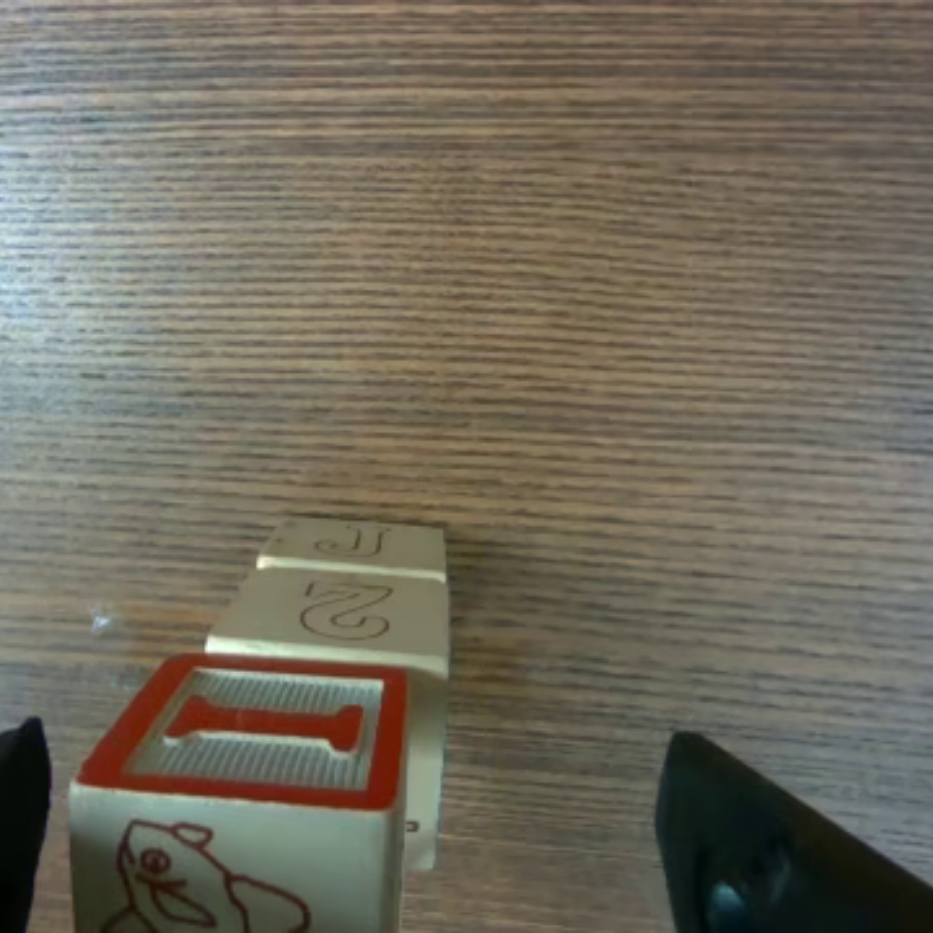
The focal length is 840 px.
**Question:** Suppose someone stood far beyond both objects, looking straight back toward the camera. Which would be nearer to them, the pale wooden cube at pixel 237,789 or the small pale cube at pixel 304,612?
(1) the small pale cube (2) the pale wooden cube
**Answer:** 1

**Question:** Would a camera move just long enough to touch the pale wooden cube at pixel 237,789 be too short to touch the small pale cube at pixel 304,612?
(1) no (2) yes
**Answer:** 2

